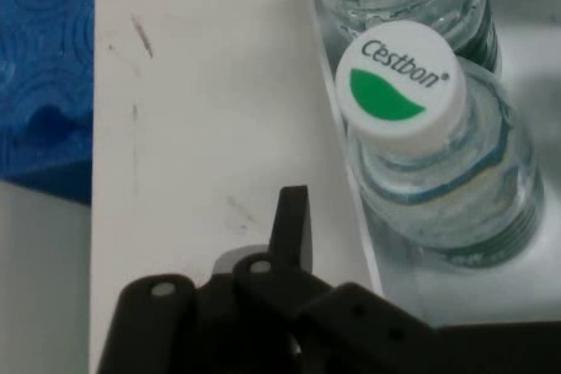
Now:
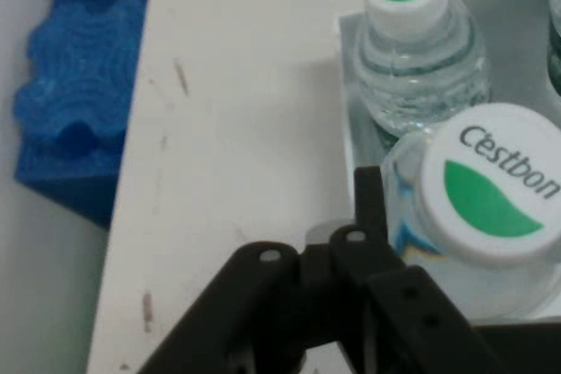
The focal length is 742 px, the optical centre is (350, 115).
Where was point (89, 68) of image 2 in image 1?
[49, 44]
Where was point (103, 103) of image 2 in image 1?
[70, 80]
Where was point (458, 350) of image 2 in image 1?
on the gripper
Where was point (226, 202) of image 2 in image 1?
[213, 168]
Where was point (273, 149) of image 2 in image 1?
[256, 101]
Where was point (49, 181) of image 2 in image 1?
[32, 172]
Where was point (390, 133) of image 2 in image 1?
hidden
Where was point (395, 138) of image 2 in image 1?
hidden
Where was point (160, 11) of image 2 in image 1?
out of view
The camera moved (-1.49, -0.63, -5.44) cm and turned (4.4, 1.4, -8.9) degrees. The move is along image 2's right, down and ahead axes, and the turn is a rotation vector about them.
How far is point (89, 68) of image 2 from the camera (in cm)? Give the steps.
In image 1: (49, 44)
Lens distortion: small
With the camera's turn undone = (49, 44) rotated by (-4.4, -1.4, 8.9) degrees = (40, 53)
Parallax in x = 40 - 89 = -49 px
Pixels from centre = 40 - 350 = -310 px
Depth = (focal length * move right - pixels from centre * move ahead) / parallax = (742 * (-1.49) - (-310) * (-5.44)) / (-49) = (-1105.58 - 1686.4) / (-49) = -2791.98 / (-49) = 57.0 cm
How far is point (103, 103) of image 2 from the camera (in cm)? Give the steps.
In image 1: (70, 80)
Lens distortion: small
With the camera's turn undone = (70, 80) rotated by (-4.4, -1.4, 8.9) degrees = (54, 92)
Parallax in x = 54 - 103 = -49 px
Pixels from centre = 54 - 350 = -296 px
Depth = (focal length * move right - pixels from centre * move ahead) / parallax = (742 * (-1.49) - (-296) * (-5.44)) / (-49) = (-1105.58 - 1610.24) / (-49) = -2715.82 / (-49) = 55.4 cm
